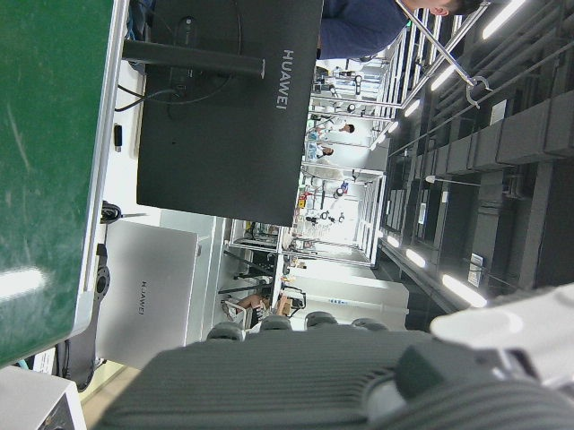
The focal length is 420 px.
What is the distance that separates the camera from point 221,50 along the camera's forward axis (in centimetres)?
75.5

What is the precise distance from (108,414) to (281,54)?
2.403 feet

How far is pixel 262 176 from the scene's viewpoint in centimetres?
77.0

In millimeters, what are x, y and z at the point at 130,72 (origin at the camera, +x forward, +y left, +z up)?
(770, 292, 271)

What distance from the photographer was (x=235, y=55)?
0.696 metres

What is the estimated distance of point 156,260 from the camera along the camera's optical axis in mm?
813

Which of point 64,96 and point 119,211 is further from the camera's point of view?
point 119,211

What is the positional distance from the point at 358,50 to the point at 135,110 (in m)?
0.635

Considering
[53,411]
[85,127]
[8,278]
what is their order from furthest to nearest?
[53,411], [85,127], [8,278]

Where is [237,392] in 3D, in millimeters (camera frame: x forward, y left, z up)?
(84, 10, -35)

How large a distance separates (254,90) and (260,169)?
0.470 ft

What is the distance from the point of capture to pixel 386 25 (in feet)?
3.610

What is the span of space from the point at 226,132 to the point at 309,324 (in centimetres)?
66.8

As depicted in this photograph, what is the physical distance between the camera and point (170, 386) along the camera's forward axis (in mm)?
87

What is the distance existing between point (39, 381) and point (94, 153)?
9.27 inches

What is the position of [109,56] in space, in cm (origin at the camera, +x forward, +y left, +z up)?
(32.3, 13.9, 12.6)

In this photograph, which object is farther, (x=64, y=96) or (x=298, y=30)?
(x=298, y=30)

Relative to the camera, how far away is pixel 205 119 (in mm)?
770

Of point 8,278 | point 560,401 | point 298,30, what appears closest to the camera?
point 560,401

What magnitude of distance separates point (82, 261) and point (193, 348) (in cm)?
27.3

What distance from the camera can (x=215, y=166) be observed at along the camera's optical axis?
0.779 metres

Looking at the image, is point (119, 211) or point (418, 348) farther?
point (119, 211)

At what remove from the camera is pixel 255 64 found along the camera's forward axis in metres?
0.695
